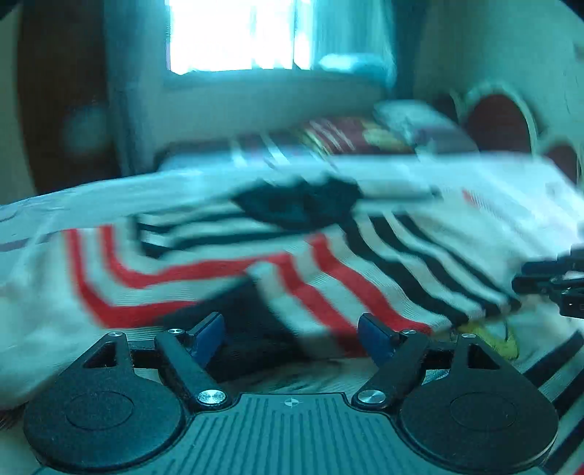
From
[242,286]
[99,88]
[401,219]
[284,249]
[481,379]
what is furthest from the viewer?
[99,88]

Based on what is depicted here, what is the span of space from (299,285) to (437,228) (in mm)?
159

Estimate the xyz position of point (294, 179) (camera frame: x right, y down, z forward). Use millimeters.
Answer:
(5, -81, 298)

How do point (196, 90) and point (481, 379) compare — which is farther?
point (196, 90)

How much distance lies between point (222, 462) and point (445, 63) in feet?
7.940

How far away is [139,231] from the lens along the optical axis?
0.220 meters

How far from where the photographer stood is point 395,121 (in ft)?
4.633

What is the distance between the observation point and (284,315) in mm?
161

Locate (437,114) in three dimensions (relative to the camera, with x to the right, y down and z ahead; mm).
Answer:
(902, -838, 1324)

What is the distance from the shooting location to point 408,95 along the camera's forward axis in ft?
5.395

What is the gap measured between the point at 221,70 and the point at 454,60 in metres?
1.702

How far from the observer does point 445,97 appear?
1537 mm

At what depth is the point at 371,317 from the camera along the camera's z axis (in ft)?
0.420

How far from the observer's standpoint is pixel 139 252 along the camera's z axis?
198mm

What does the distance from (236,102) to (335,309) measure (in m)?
1.689

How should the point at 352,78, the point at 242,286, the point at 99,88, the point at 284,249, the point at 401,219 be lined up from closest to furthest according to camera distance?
the point at 242,286
the point at 284,249
the point at 401,219
the point at 99,88
the point at 352,78

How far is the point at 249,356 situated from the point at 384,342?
0.241ft

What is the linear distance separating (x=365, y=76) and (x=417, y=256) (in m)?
1.928

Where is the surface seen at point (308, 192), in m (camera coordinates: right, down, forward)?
(0.019, -0.063, 0.278)

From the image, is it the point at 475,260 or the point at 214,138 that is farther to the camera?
the point at 214,138

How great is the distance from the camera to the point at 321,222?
24.1 cm

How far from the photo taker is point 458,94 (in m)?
1.425
